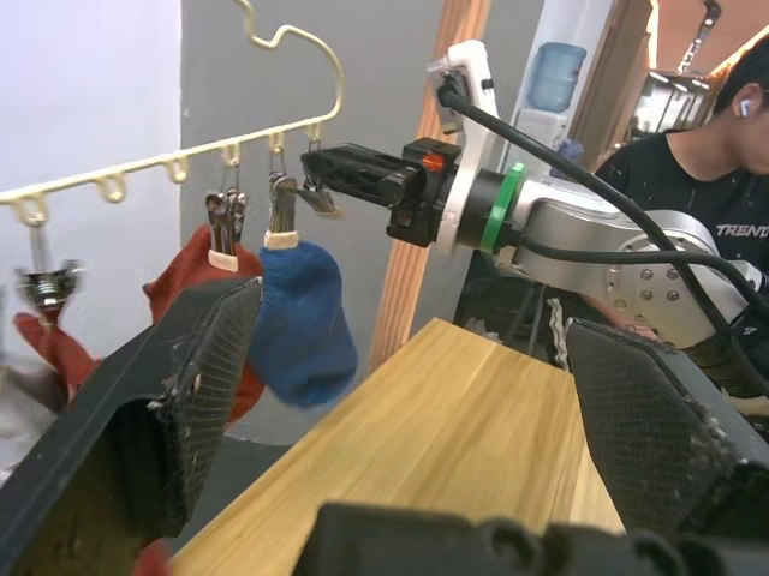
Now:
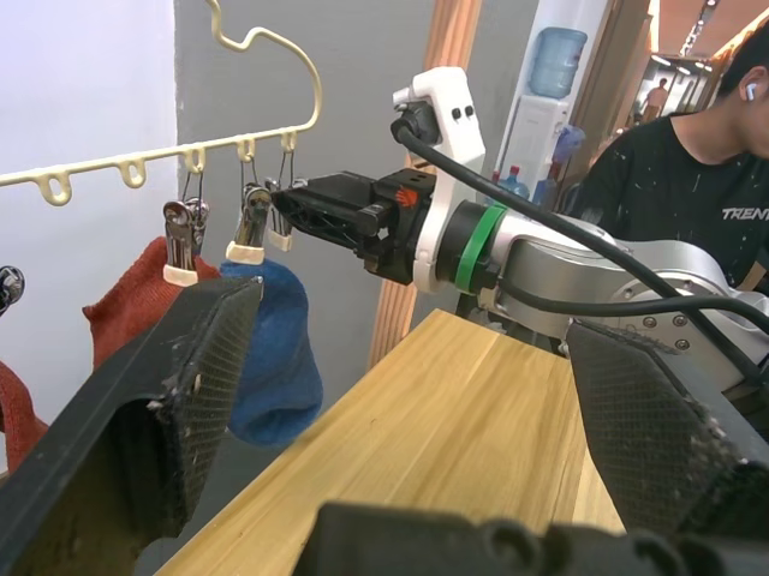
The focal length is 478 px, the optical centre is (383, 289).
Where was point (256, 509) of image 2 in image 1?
[257, 511]
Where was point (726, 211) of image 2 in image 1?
[720, 228]
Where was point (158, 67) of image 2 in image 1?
[165, 74]
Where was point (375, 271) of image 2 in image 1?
moved
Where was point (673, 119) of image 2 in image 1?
[669, 135]
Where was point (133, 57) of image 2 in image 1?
[142, 63]
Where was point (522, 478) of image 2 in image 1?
[518, 485]
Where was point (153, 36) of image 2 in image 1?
[161, 43]
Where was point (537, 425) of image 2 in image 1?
[534, 434]
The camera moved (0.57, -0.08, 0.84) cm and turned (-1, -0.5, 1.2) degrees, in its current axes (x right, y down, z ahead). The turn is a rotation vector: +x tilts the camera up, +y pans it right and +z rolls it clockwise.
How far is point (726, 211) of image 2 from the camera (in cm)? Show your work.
Same point in image 1: (720, 228)
Lens distortion: small
Corrected for the turn = (720, 228) rotated by (1, 0.5, -1.2) degrees = (726, 212)
Disparity in y = 212 - 211 = 1 px, too small to triangulate
Depth by eye ≈ 89.7 cm
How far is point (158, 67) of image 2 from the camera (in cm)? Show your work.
Same point in image 1: (165, 74)
Lens distortion: small
Corrected for the turn = (165, 74) rotated by (1, 0.5, -1.2) degrees = (164, 69)
Disparity in x = 164 - 158 = 6 px, too small to triangulate
Depth by eye ≈ 76.4 cm
